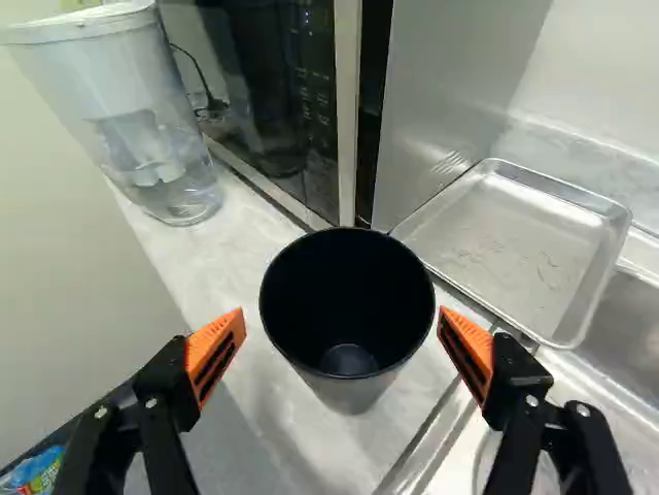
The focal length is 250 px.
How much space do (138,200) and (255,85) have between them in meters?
0.267

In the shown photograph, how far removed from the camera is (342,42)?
0.511ft

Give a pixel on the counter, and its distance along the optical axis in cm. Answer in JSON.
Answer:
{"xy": [227, 249], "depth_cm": 37.2}

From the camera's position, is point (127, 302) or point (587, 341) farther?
point (127, 302)

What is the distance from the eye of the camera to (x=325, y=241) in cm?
15.6

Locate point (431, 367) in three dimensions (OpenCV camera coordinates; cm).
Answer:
(9.7, 11.3, 25.5)

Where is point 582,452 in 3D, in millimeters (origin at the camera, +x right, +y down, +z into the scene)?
(88, 70, 84)

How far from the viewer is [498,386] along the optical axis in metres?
0.112

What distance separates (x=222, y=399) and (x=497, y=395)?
3.727 ft

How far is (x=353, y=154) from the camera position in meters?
0.204

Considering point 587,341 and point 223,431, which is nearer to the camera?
point 587,341

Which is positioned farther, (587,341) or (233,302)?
(587,341)

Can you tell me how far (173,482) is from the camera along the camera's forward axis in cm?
7.7

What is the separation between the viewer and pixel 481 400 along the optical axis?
0.410ft

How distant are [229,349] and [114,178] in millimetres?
344

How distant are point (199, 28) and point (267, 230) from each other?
257 millimetres

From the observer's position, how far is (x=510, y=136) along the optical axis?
45.6cm

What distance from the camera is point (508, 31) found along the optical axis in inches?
10.32
